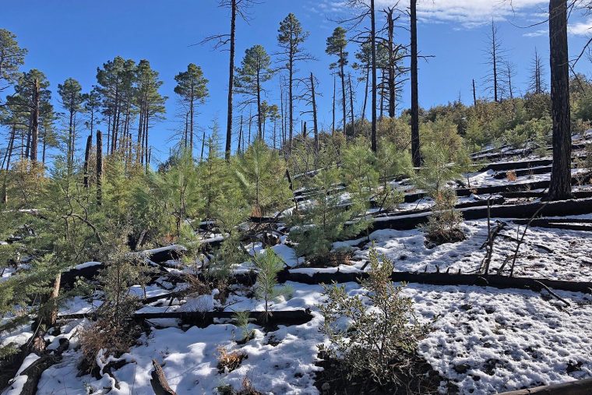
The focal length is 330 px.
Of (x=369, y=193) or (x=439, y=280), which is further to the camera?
(x=369, y=193)

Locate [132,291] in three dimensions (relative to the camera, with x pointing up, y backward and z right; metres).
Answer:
(-1.47, -5.05, -2.55)

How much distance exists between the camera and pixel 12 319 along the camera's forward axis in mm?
3475

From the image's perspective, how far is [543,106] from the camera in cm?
1869

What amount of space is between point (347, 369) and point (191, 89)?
118 ft

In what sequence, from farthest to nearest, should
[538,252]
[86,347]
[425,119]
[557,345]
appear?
[425,119] > [538,252] > [86,347] > [557,345]

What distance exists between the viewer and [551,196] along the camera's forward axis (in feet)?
19.7

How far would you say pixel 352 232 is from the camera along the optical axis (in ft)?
17.7

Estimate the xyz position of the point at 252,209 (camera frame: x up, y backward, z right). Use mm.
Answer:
(-256, -6684, -889)

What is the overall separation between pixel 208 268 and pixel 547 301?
4.20 metres

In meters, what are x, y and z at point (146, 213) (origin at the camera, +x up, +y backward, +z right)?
(-0.36, -7.08, -3.27)

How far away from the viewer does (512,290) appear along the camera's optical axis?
12.2ft

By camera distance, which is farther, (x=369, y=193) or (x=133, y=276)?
(x=369, y=193)

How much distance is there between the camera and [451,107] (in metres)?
26.1

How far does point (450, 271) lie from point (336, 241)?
2.06m

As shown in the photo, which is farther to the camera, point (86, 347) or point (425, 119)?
point (425, 119)

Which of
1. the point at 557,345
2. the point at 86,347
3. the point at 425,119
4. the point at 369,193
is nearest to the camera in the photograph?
the point at 557,345

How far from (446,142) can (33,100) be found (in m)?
21.9

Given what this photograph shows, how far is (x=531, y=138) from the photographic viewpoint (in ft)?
42.3

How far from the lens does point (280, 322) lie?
13.1 feet

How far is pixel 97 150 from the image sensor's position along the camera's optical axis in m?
11.9

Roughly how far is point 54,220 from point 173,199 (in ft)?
6.76

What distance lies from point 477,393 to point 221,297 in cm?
320
